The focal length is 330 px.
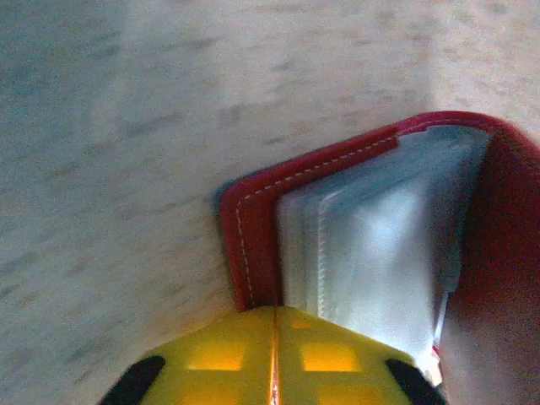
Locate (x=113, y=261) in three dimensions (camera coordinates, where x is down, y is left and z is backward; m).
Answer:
(0.012, 0.032, -0.066)

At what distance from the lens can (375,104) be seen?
0.299 ft

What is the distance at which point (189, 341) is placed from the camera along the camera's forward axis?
70 millimetres

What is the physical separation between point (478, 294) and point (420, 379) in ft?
0.218

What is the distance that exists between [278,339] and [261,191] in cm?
3.3

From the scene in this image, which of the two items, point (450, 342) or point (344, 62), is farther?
point (450, 342)

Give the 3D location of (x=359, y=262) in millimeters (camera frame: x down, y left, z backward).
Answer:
(15, -23, -84)

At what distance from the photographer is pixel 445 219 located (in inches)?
3.99

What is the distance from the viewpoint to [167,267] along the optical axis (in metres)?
0.074

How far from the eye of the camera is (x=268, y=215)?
0.077 meters

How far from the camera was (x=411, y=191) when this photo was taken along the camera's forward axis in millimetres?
85

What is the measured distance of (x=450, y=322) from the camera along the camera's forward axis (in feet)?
0.407

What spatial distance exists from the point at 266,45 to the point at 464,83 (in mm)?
81

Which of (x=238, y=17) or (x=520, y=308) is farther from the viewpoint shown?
(x=520, y=308)

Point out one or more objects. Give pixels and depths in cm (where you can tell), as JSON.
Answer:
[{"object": "grey-clear sleeves", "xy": [380, 245]}, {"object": "red cover", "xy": [253, 219], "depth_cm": 7.6}]

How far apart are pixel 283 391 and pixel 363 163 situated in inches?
2.30

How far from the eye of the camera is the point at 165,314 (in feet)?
0.257
